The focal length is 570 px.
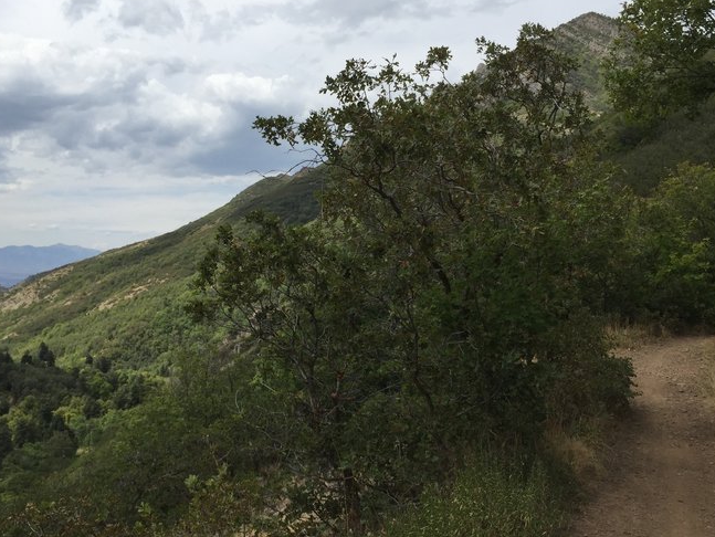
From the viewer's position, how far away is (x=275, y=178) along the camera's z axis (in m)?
8.93

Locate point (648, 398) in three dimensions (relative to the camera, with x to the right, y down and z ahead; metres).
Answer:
(6.32, 2.83, 12.57)

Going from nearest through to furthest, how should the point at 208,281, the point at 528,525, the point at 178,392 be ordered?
the point at 528,525 < the point at 208,281 < the point at 178,392

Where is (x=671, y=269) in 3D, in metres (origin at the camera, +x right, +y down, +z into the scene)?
(10.27, 0.03, 19.08)

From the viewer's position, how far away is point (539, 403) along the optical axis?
7.96 meters

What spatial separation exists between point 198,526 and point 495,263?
5.44 m

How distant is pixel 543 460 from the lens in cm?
753

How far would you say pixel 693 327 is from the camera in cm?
1953

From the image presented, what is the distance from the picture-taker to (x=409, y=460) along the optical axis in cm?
760

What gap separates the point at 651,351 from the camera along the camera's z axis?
1707 cm

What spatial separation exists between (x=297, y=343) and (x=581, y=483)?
431 centimetres

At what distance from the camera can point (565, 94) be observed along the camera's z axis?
11.1m

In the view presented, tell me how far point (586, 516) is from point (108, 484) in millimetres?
20898

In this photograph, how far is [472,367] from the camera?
7.76 m

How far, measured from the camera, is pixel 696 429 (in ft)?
34.7

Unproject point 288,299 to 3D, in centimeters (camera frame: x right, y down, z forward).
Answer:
(-91, 42, 758)

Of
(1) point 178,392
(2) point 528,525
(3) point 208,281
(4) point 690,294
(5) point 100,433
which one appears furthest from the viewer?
(5) point 100,433

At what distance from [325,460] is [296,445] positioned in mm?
441

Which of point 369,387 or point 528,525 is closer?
point 528,525

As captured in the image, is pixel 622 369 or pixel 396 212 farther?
pixel 622 369

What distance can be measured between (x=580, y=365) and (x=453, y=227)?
3.68m

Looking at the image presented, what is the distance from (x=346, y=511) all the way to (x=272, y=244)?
384 centimetres

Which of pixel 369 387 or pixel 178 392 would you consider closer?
pixel 369 387
